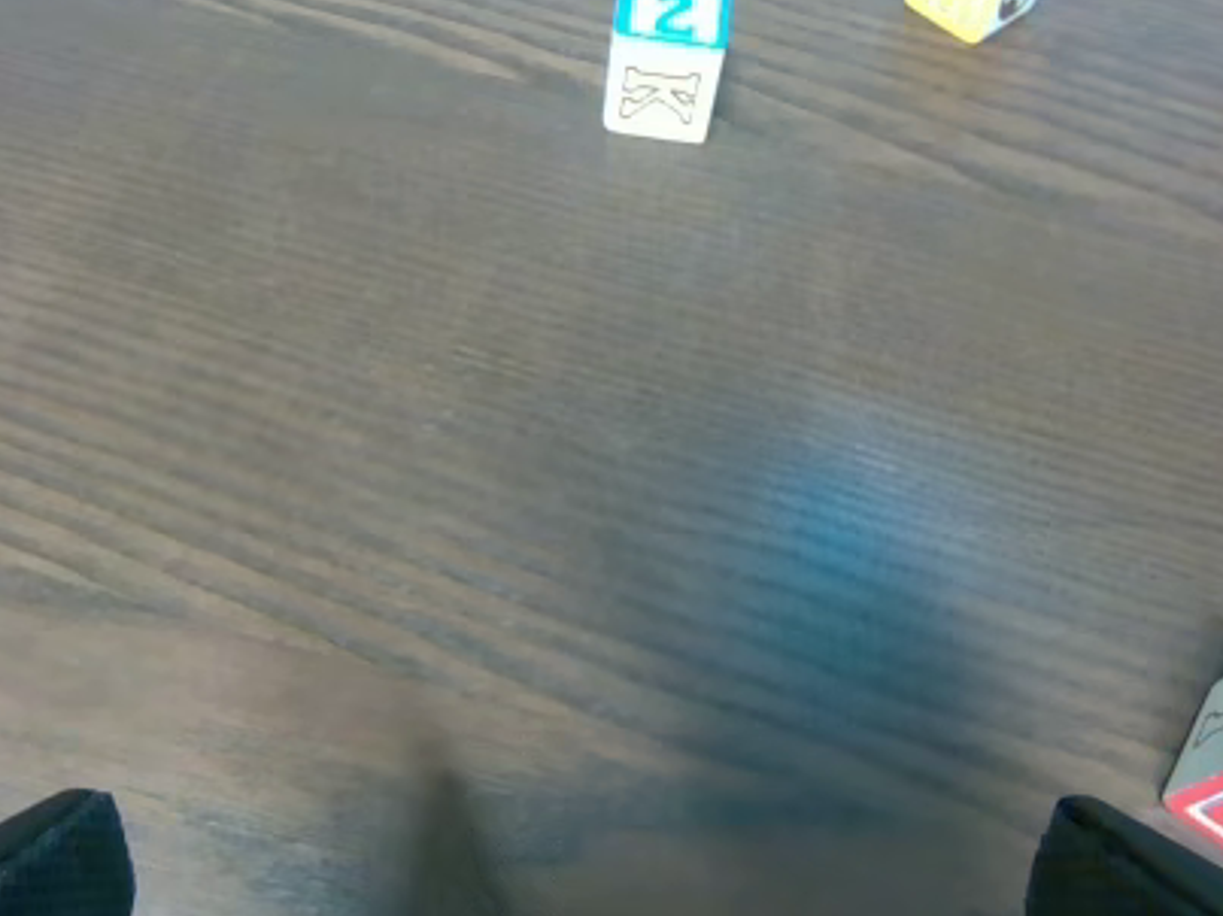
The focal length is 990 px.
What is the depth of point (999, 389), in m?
0.24
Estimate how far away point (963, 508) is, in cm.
22.1
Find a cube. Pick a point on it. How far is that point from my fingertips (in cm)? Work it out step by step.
Where the fingertips would meet: at (563, 847), depth: about 9.5 cm
Cube: at (675, 10), depth: about 25.6 cm
Forward = object depth - fingertip depth = 25.6 - 9.5 = 16.1 cm
Right of the fingertips: about 2.7 cm
Down from the fingertips: about -16.1 cm
Total distance = sqrt(forward^2 + right^2 + down^2) = sqrt(16.1^2 + 2.7^2 + (-16.1)^2) = 22.9 cm
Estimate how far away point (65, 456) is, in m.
0.21
